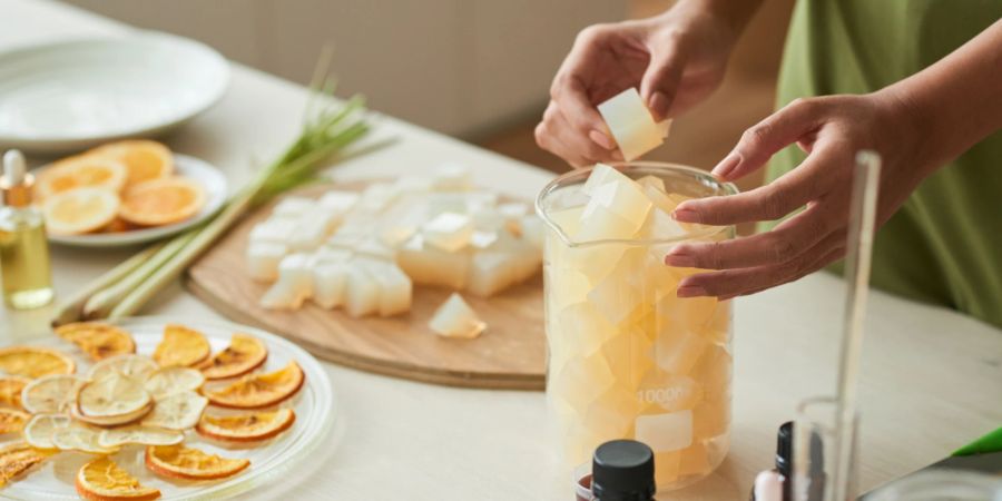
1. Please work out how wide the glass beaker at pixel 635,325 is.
3.5 in
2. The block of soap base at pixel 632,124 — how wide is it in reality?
0.9 in
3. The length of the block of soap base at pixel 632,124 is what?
1.3 in
